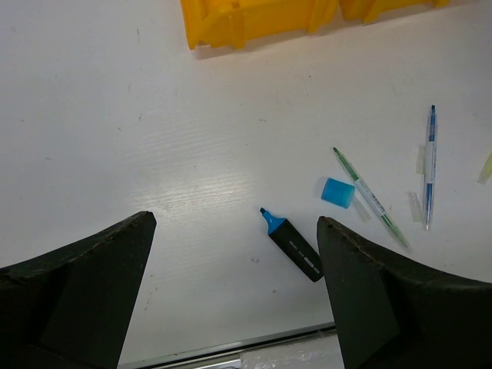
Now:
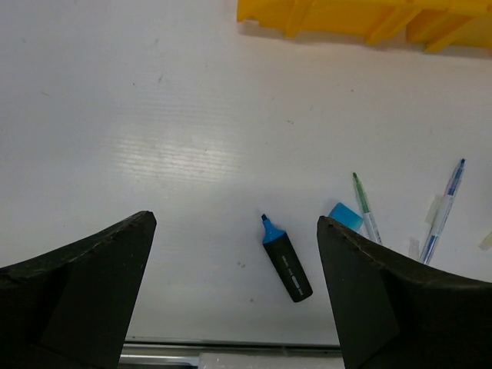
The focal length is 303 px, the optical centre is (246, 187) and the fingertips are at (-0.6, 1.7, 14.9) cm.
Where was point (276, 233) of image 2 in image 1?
[277, 221]
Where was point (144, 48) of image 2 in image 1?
[120, 96]
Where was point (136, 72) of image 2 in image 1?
[119, 118]
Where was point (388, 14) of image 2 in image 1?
[313, 1]
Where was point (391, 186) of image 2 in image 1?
[373, 149]
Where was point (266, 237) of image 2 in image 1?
[269, 228]
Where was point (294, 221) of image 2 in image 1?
[292, 205]
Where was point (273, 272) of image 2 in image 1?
[285, 259]
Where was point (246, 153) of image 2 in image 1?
[231, 158]
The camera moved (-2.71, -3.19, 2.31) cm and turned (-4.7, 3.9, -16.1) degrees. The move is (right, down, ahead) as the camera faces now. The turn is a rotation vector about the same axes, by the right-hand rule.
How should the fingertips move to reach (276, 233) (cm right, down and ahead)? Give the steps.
Same point in image 1: (277, 221)
Lens distortion: small
Without the rotation = (277, 221) rotated by (4.7, -3.9, 16.1) degrees = (249, 201)
Disparity in y = 201 − 233 = -32 px
Pixels from centre = 201 − 187 = 14 px
Depth = (focal length × move down − pixels from centre × move ahead) ÷ disparity = (303 × (-3.19) − 14 × 2.31) ÷ (-32) = (-966.57 − 32.34) ÷ (-32) = -998.91 ÷ (-32) = 31.2 cm
Right of the camera = (x − centre x) × depth ÷ focal length = (276 − 246) × 31.2 ÷ 303 = 3.1 cm
Down from the camera = (y − centre y) × depth ÷ focal length = (233 − 187) × 31.2 ÷ 303 = 4.7 cm
From the fingertips = (right, down, depth) − fingertips = (3.1, 4.7, 31.2) − (-0.6, 1.7, 14.9) = (3.7, 3.0, 16.3) cm
Between the fingers? no
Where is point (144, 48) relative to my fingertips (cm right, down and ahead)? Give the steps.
Same point in image 1: (120, 96)
Lens distortion: small
Without the rotation = (120, 96) rotated by (4.7, -3.9, 16.1) degrees = (127, 29)
Disparity in y = 29 − 48 = -19 px
Pixels from centre = 29 − 187 = -158 px
Depth = (focal length × move down − pixels from centre × move ahead) ÷ disparity = (303 × (-3.19) − (-158) × 2.31) ÷ (-19) = (-966.57 − (-364.98)) ÷ (-19) = -601.59 ÷ (-19) = 31.7 cm
Right of the camera = (x − centre x) × depth ÷ focal length = (144 − 246) × 31.7 ÷ 303 = -10.7 cm
Down from the camera = (y − centre y) × depth ÷ focal length = (48 − 187) × 31.7 ÷ 303 = -14.5 cm
From the fingertips = (right, down, depth) − fingertips = (-10.7, -14.5, 31.7) − (-0.6, 1.7, 14.9) = (-10.1, -16.2, 16.8) cm
Between the fingers? no
